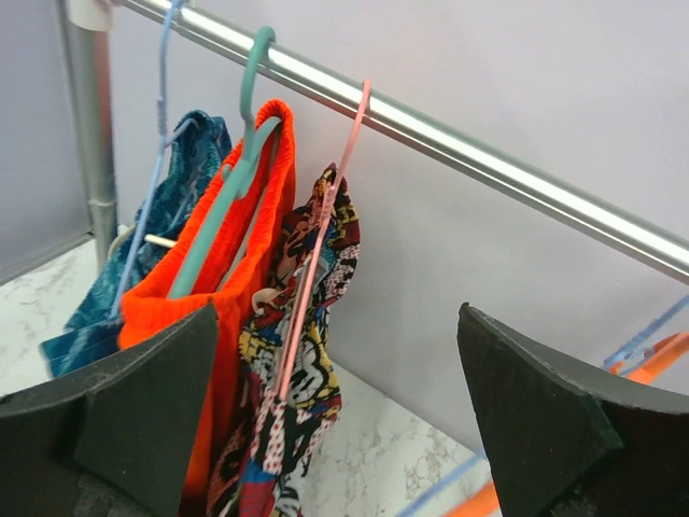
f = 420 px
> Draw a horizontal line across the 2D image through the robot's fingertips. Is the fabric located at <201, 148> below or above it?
Above.
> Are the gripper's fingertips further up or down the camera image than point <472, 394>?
Up.
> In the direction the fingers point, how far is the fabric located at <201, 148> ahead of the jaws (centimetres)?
28.2 cm forward.
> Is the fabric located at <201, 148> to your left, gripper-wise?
yep
